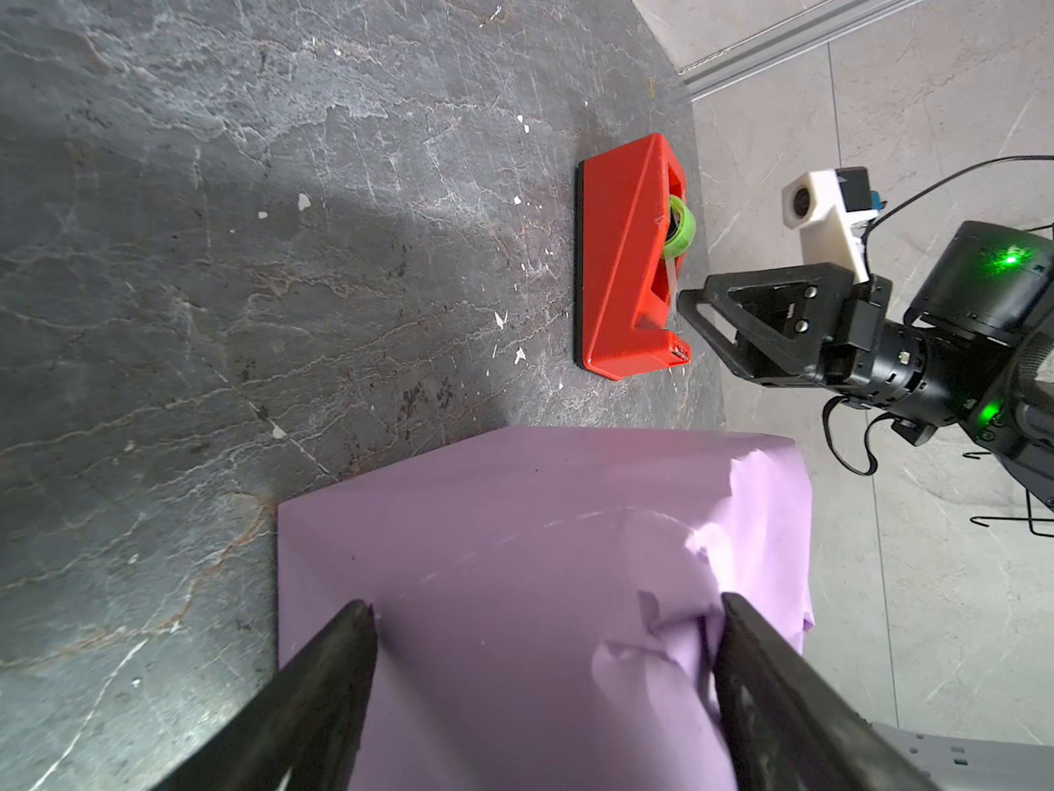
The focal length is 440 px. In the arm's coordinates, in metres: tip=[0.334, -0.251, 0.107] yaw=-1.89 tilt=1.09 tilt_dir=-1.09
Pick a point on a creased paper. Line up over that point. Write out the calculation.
Creased paper: pixel (527, 548)
Spot straight below the gripper: (538, 631)
Gap right in the image ≈ -0.006 m
Gap up in the image ≈ 0.016 m
Image right, in the arm's axes = (cos(yaw), sin(yaw)) = (cos(-1.89), sin(-1.89)) = (-0.314, -0.949)
Image up, in the arm's axes = (-sin(yaw), cos(yaw)) = (0.949, -0.314)
Move = gap right * image right + gap up * image up = -0.006 * (-0.314, -0.949) + 0.016 * (0.949, -0.314) = (0.017, 0.001) m
New position = tip + move = (0.334, -0.251) + (0.017, 0.001) = (0.351, -0.250) m
Length of the move = sqrt(0.017^2 + 0.001^2) = 0.017 m
Lined up to begin with (within 0.02 m)? 0.017 < 0.02, so yes
